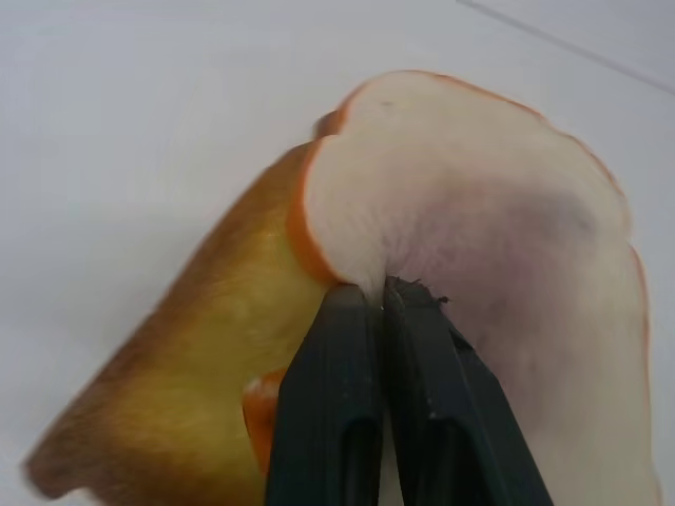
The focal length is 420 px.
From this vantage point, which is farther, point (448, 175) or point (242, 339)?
point (448, 175)

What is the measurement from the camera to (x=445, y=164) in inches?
4.49

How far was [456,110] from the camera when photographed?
0.121 m

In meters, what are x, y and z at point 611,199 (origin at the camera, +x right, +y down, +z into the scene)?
(0.089, -0.018, 0.135)

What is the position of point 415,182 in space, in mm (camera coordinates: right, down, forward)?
(20, -19, 108)

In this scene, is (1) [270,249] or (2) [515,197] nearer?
(1) [270,249]

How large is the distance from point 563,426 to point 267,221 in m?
0.085

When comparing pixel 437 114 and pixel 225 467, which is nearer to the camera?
pixel 225 467

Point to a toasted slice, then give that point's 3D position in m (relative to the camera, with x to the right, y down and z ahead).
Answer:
[201, 368], at (-0.028, 0.023, 0.086)

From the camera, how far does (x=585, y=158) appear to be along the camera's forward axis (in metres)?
0.139

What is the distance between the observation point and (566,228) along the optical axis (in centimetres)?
11.8

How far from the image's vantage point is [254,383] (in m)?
0.086

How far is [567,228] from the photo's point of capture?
4.65 inches

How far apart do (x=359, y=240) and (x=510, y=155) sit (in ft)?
0.191

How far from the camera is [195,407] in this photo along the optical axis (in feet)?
0.272

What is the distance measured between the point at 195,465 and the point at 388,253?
0.059 metres

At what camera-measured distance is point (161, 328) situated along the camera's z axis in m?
0.093

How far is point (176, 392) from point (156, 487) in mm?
17
